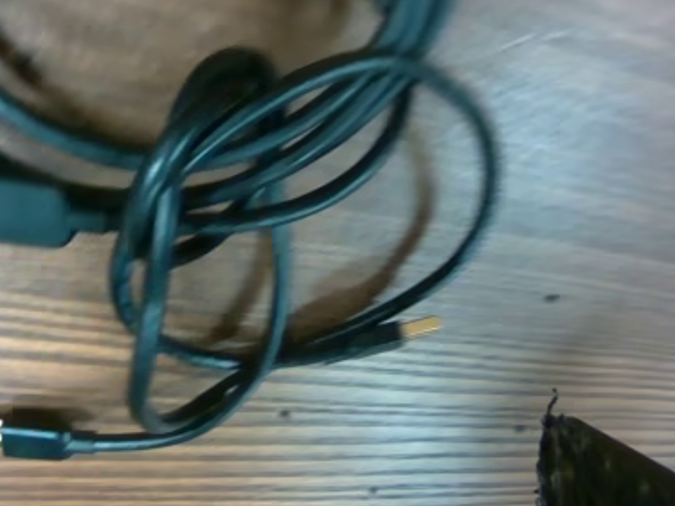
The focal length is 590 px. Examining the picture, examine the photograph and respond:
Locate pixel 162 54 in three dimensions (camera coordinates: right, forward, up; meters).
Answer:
(-0.046, 0.148, 0.052)

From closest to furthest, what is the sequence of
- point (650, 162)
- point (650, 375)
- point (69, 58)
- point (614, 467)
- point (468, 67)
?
point (614, 467) → point (69, 58) → point (468, 67) → point (650, 162) → point (650, 375)

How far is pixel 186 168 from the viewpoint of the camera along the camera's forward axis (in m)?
0.134

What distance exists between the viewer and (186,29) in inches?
5.80

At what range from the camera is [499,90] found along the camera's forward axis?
190 millimetres

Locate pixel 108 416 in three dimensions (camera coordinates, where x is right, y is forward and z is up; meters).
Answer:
(-0.077, 0.190, -0.055)

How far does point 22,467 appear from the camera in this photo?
18.6 cm

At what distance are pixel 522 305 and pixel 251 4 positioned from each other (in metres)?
0.153

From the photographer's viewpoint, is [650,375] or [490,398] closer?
[490,398]

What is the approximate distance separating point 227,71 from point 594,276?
0.171 meters

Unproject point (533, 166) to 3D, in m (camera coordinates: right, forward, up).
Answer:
(0.067, 0.208, 0.030)

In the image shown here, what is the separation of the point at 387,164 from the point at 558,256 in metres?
0.086

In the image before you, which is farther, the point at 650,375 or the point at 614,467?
the point at 650,375

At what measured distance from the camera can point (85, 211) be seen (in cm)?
14.6

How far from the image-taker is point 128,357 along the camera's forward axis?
0.183 metres

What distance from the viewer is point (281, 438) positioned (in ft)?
0.728

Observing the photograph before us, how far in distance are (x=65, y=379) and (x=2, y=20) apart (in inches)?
4.23

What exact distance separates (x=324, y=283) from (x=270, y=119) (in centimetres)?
7.1

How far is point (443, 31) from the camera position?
0.573 ft

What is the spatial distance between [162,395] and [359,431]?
81 mm

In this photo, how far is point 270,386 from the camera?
209 mm

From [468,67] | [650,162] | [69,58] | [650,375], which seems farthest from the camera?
[650,375]

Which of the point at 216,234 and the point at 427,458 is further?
the point at 427,458
